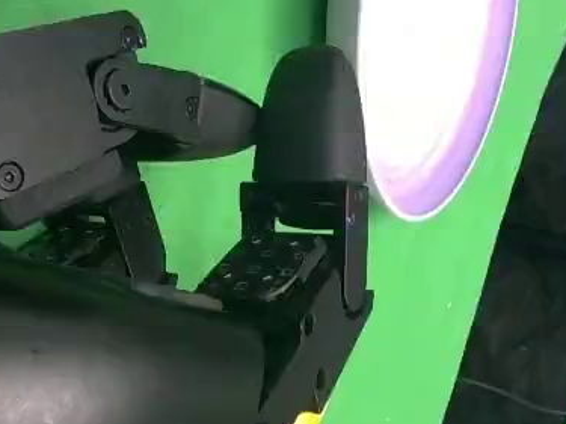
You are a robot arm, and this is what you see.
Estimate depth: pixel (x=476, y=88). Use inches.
Approximately 15.0 in
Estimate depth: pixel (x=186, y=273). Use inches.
Approximately 9.1 in
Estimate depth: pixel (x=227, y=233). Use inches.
Approximately 9.5 in
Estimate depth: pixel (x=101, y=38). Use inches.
Approximately 3.8 in
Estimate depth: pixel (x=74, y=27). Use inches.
Approximately 3.6 in
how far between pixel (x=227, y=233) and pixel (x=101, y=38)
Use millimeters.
Approximately 150 mm
